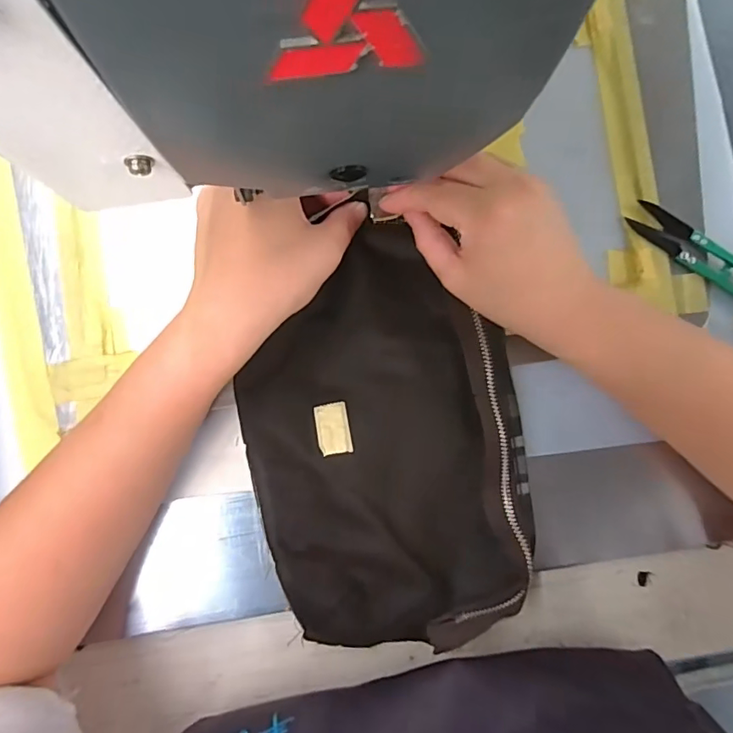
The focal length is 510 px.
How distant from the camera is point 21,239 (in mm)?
304

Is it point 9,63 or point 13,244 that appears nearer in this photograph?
point 9,63

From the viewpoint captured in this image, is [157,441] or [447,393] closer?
[157,441]

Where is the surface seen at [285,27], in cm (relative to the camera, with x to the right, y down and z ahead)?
(-1.7, -7.0, 10.3)

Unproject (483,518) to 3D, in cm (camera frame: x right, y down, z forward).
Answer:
(6.7, 8.7, 30.1)

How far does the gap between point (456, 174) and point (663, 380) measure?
6.24 inches

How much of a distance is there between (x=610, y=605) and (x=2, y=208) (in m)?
0.443

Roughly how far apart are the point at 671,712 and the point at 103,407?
0.963 ft

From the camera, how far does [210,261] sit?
0.829 feet

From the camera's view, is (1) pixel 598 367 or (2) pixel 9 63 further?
(1) pixel 598 367

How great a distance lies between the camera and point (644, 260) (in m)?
0.321

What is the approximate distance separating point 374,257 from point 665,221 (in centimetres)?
18.7

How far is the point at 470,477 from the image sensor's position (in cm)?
29.6

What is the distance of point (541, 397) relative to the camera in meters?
0.309

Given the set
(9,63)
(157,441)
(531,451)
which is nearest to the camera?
(9,63)

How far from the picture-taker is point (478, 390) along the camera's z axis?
0.969ft

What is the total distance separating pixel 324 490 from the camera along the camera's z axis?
0.293m

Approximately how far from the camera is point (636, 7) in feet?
1.064

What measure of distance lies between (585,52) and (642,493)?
1.005ft

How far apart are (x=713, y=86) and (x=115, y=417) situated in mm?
409

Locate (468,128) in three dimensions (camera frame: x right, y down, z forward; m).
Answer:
(0.032, -0.075, 0.158)

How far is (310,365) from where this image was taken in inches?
11.79

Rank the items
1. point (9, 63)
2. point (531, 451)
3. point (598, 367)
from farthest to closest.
point (531, 451) > point (598, 367) > point (9, 63)
